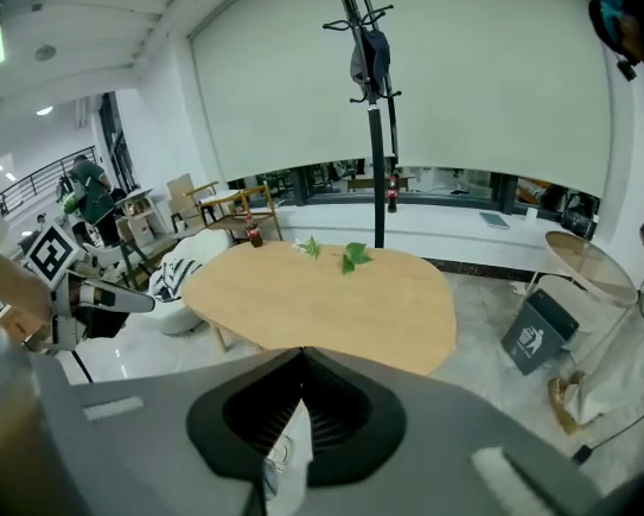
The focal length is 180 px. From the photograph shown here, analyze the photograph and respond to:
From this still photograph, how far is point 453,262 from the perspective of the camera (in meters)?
1.096

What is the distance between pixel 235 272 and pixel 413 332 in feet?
2.117

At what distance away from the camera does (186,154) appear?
1471 mm

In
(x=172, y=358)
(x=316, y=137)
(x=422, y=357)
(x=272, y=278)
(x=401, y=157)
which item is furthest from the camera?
(x=316, y=137)

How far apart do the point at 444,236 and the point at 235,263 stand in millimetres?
1203

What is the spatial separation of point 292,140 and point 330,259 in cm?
112.0

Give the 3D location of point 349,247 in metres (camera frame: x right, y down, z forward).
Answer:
(0.098, -0.039, 0.647)

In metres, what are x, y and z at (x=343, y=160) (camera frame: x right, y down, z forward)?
(0.164, -0.706, 1.227)

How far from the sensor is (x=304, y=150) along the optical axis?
4.154 feet

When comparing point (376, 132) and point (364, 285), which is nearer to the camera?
point (364, 285)

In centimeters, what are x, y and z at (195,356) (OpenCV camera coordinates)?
(-70.2, 55.9, 79.5)

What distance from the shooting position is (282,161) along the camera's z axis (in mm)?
1386

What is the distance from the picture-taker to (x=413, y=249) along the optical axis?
1.173 meters

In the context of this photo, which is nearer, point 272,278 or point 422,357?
point 422,357

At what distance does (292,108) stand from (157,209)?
2362mm

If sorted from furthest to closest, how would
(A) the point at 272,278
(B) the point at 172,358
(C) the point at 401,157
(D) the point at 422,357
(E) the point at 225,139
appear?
(E) the point at 225,139
(C) the point at 401,157
(B) the point at 172,358
(A) the point at 272,278
(D) the point at 422,357

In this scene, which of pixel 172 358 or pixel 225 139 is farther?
pixel 225 139

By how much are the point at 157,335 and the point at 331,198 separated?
5.750 ft

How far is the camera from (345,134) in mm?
1102

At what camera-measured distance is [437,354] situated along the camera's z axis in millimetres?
312

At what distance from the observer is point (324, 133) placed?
3.758ft

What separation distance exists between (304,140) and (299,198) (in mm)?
494

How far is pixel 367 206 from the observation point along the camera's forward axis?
1357 mm
